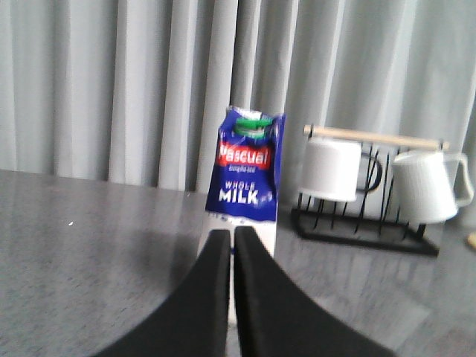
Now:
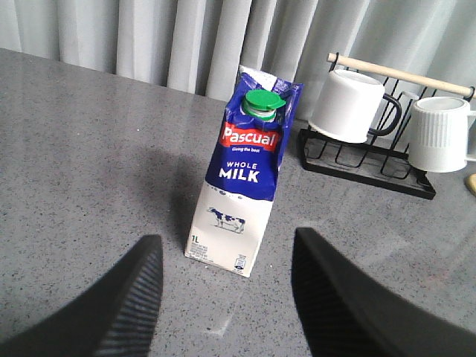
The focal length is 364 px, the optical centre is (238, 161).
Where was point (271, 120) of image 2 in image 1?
[262, 137]
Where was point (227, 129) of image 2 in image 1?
[222, 148]
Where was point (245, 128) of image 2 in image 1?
[238, 145]
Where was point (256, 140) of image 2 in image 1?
[250, 159]
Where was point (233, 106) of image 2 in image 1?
[226, 128]
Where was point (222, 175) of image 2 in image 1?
[221, 198]
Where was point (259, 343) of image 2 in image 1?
out of view
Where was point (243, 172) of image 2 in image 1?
[242, 193]
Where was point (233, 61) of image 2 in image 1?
hidden
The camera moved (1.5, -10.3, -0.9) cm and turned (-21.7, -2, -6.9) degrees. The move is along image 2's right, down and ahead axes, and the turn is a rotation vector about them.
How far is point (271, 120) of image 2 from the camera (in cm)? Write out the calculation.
In image 1: (262, 137)
Lens distortion: small
Without the rotation = (262, 137) rotated by (21.7, 2, 6.9) degrees = (290, -8)
Parallax in y = -8 - 120 = -128 px
Pixels from centre = -8 - 161 = -169 px
Depth = (focal length · move down - pixels from centre · move ahead) / parallax = (364 · (-10.3) - (-169) · (-0.9)) / (-128) = (-3749.2 - 152.1) / (-128) = -3901.3 / (-128) = 30.5 cm
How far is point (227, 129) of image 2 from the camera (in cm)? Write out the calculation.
In image 1: (222, 148)
Lens distortion: small
Without the rotation = (222, 148) rotated by (21.7, 2, 6.9) degrees = (245, 0)
Parallax in y = 0 - 129 = -129 px
Pixels from centre = 0 - 161 = -161 px
Depth = (focal length · move down - pixels from centre · move ahead) / parallax = (364 · (-10.3) - (-161) · (-0.9)) / (-129) = (-3749.2 - 144.9) / (-129) = -3894.1 / (-129) = 30.2 cm
